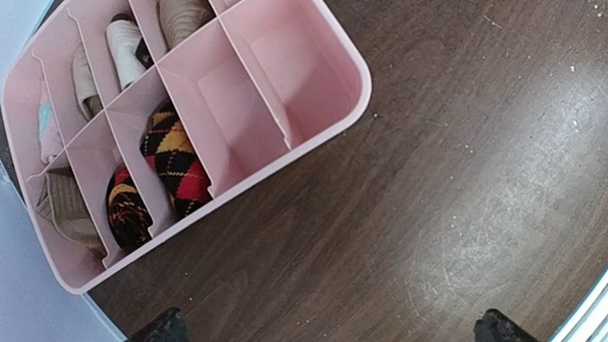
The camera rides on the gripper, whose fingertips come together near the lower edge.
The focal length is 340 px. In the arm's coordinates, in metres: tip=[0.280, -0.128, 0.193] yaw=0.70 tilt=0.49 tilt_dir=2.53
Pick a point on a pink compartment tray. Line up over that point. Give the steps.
Pink compartment tray: at (289, 98)
Spot straight below the gripper: (363, 231)
Gap right in the picture ≈ -0.060 m
Gap up in the picture ≈ 0.109 m
Picture right, in the arm's axes = (cos(yaw), sin(yaw)) = (cos(0.70), sin(0.70)) = (0.765, 0.644)
Picture up, in the arm's axes = (-sin(yaw), cos(yaw)) = (-0.644, 0.765)
Move = gap right · picture right + gap up · picture up = -0.060 · (0.765, 0.644) + 0.109 · (-0.644, 0.765) = (-0.116, 0.045) m
Goal = tip + move = (0.280, -0.128) + (-0.116, 0.045) = (0.164, -0.083) m
Length of the move = √((-0.116)² + 0.045²) = 0.124 m
Already lined up (within 0.02 m)? 0.124 ≥ 0.02, so no
